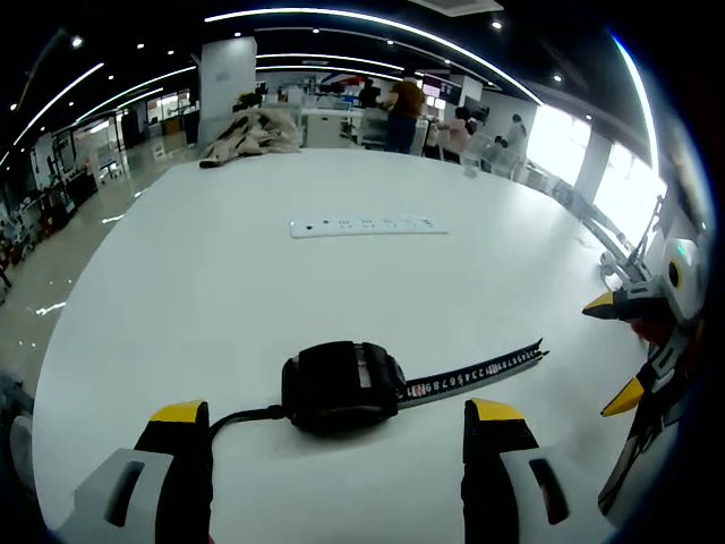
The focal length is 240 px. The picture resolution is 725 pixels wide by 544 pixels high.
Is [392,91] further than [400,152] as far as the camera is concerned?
No

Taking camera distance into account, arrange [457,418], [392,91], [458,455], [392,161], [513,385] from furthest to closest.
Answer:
[392,91] → [392,161] → [513,385] → [457,418] → [458,455]

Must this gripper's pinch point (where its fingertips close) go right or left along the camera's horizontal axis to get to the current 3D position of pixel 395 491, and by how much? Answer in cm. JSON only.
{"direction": "right", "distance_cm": 3.9}

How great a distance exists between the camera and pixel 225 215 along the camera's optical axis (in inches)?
15.69

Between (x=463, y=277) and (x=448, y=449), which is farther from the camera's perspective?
(x=463, y=277)

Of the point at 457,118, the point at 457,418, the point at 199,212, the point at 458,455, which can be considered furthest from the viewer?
the point at 457,118

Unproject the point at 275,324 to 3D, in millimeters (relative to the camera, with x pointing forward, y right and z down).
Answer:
(250, -74, 39)

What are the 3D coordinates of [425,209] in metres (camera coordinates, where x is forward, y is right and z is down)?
(0.497, 0.182, -0.178)

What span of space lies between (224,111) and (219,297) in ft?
18.192

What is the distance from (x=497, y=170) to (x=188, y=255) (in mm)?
3722

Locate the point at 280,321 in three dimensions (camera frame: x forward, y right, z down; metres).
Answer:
(0.253, -0.070, 0.036)

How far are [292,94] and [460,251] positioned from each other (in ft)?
18.098

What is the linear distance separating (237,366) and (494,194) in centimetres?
94.7

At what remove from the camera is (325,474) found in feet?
0.497

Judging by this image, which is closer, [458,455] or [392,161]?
[458,455]

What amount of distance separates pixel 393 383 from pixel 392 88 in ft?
10.273

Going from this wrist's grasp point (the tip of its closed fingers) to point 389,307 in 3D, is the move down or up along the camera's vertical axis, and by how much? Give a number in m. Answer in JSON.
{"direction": "up", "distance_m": 0.035}

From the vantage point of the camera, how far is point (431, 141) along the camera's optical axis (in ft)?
8.771

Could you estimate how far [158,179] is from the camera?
56.6 cm

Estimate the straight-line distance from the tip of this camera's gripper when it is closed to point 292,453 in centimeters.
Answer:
10.1

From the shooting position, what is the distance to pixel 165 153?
3.327m

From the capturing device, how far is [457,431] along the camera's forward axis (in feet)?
0.597

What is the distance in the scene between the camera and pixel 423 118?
2.628 meters

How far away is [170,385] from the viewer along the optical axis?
17.9cm

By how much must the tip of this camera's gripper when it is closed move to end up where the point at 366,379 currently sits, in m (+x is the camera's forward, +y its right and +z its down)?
(0.019, 0.010, -0.005)

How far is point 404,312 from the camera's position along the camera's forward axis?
0.280 metres

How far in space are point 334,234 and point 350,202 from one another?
0.131 meters
